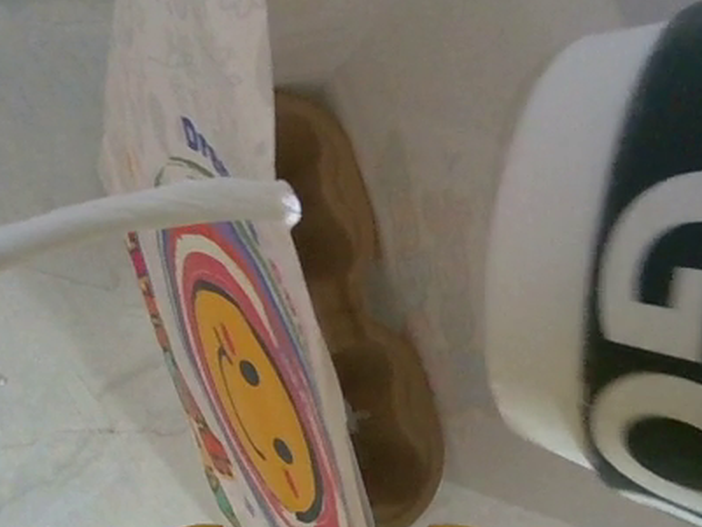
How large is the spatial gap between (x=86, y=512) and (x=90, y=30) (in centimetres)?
23.1

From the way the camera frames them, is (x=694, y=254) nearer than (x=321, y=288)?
Yes

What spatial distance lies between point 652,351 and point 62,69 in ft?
1.06

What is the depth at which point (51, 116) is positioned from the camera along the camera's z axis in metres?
0.32

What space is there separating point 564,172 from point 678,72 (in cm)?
1.5

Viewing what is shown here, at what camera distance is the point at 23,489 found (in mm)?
299

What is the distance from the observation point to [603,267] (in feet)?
0.25

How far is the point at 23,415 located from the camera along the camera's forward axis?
30.3 cm

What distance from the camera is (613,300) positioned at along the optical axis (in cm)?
7.5

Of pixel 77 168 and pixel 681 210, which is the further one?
pixel 77 168

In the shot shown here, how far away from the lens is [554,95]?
3.32 inches

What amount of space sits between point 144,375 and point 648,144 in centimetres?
29.3

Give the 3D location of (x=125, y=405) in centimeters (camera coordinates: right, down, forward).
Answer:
(-10.8, 6.8, 32.0)

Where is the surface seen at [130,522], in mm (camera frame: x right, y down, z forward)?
(-105, 123, 315)

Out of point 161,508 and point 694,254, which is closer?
point 694,254

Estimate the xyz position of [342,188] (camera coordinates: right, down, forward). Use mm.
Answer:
(-4, -35, 330)

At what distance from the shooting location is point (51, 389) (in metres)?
0.31

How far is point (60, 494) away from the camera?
1.000 feet

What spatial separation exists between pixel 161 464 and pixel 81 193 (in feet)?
0.45

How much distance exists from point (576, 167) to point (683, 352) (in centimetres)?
2.3

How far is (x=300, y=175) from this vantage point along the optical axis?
335mm
